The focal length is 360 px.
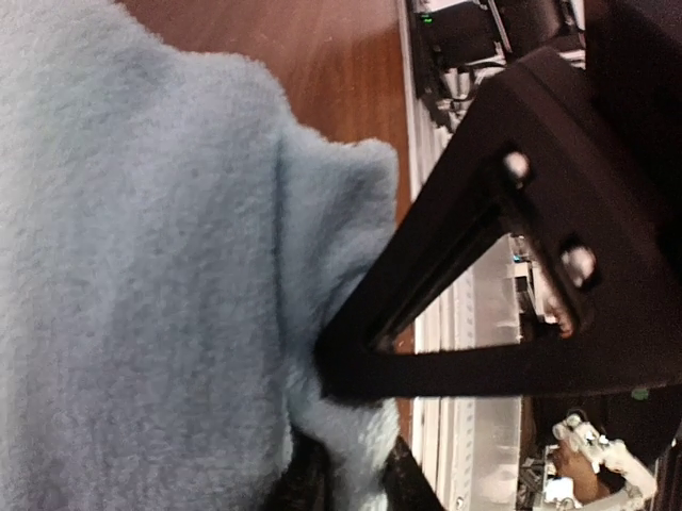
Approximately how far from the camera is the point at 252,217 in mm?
71

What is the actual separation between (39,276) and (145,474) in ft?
0.126

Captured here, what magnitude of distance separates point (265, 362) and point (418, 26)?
13.07 inches

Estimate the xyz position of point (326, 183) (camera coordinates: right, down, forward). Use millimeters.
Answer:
(-5, -18, 77)

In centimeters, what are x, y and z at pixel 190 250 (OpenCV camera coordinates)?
(-2.9, -0.3, 6.1)

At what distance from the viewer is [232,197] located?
0.068 m

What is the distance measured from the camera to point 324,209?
0.077 m

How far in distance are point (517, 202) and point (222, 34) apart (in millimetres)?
100

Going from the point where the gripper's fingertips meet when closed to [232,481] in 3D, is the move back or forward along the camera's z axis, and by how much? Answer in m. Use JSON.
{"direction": "back", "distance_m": 0.032}

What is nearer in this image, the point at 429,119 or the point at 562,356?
the point at 562,356

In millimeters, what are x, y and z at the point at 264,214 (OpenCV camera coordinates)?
(-18, -11, 73)

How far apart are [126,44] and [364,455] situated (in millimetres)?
103

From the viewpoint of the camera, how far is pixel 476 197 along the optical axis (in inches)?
2.77

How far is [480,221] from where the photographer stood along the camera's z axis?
0.078 meters

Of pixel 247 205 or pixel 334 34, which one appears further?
pixel 334 34

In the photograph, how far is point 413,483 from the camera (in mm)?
67

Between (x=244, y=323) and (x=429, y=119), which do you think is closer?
(x=244, y=323)

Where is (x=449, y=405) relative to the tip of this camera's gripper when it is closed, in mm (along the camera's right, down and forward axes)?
(66, 41, 130)

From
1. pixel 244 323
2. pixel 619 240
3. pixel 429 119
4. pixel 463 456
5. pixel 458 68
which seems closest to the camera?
pixel 619 240

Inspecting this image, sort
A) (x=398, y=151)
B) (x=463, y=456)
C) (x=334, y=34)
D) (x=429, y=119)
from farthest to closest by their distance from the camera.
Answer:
1. (x=429, y=119)
2. (x=463, y=456)
3. (x=398, y=151)
4. (x=334, y=34)

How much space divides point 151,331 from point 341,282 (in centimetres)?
4.2

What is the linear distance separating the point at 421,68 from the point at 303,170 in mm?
249

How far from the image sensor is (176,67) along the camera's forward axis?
61 millimetres

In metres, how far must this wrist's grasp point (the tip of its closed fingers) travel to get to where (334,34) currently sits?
0.182

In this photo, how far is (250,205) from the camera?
7.1cm

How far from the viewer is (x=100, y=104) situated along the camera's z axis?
0.166 feet

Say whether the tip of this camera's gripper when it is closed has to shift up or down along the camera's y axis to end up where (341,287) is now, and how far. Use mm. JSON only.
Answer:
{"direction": "up", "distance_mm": 48}
